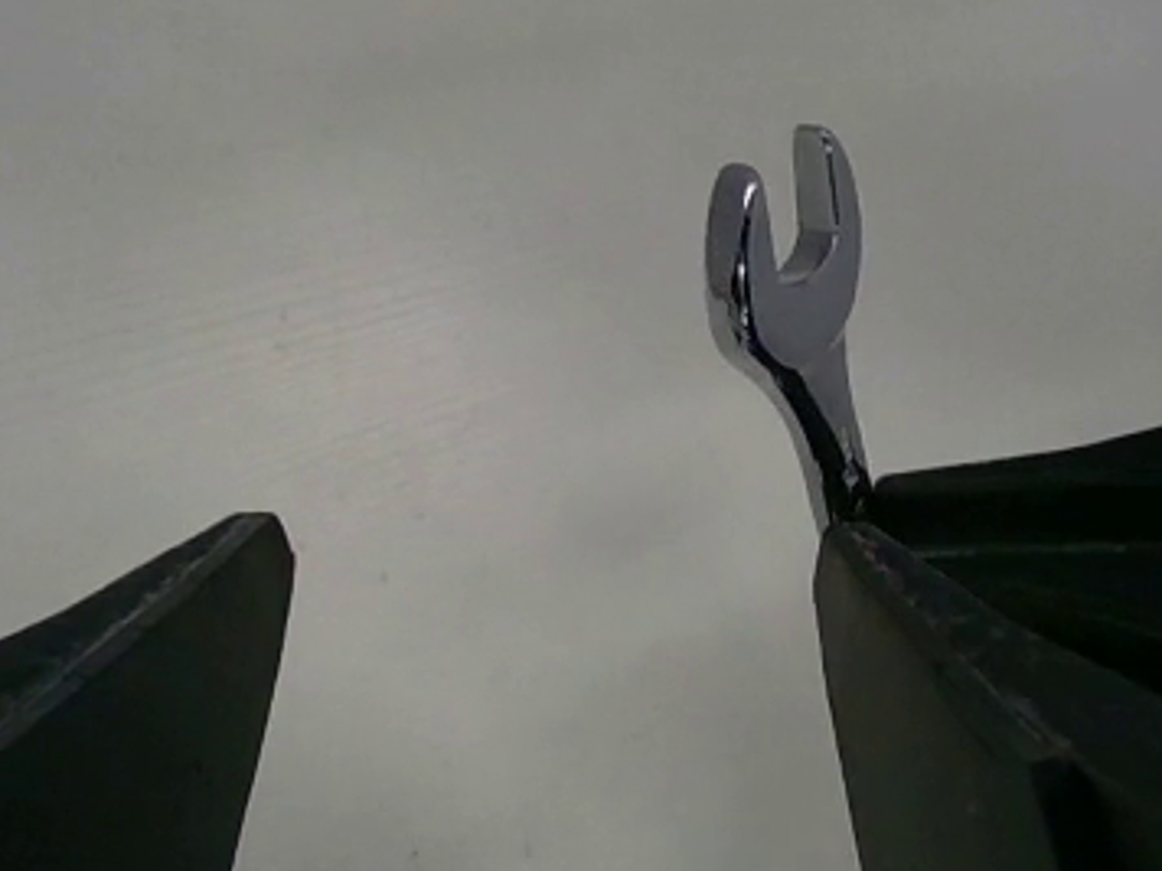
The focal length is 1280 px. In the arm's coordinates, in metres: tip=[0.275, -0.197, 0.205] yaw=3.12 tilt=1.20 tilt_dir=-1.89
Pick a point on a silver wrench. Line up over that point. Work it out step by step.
Silver wrench: pixel (778, 318)
Spot straight below the gripper: (96, 610)
Gap right in the image: about 0.044 m
Gap up in the image: about 0.037 m
Image right, in the arm's axes = (cos(yaw), sin(yaw)) = (cos(3.12), sin(3.12)) = (-1.000, 0.022)
Image up, in the arm's axes = (-sin(yaw), cos(yaw)) = (-0.022, -1.000)
Move = gap right * image right + gap up * image up = 0.044 * (-1.000, 0.022) + 0.037 * (-0.022, -1.000) = (-0.045, -0.036) m
Target = tip + move = (0.275, -0.197) + (-0.045, -0.036) = (0.230, -0.233) m
Length of the move = sqrt((-0.045)^2 + (-0.036)^2) = 0.058 m
Lined up already (within 0.02 m)? 0.058 >= 0.02, so no
